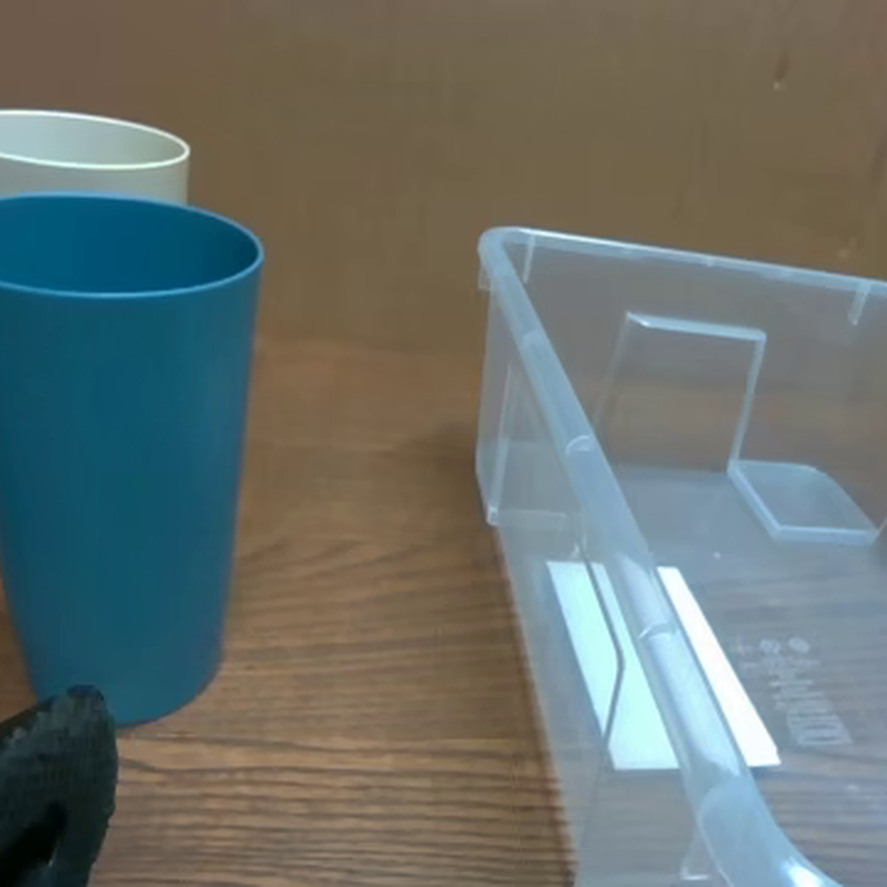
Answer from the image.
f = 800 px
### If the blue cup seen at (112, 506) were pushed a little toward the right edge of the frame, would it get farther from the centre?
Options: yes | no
no

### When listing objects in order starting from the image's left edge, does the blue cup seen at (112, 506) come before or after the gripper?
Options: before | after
before

